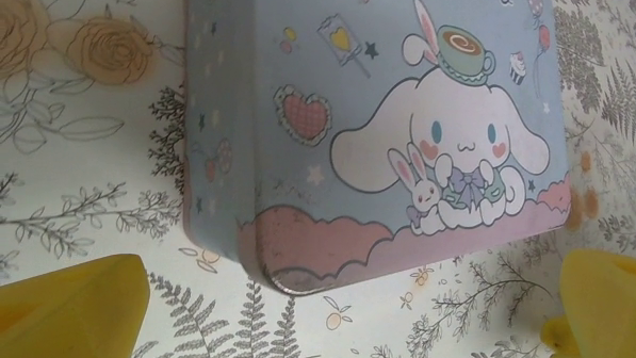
How far must the jaws travel forward to reach the level of the pale blue tin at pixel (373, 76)? In millimetres, please. -> 60 millimetres.
aim check on the pale blue tin, tolerance 48 millimetres
True or false? -> True.
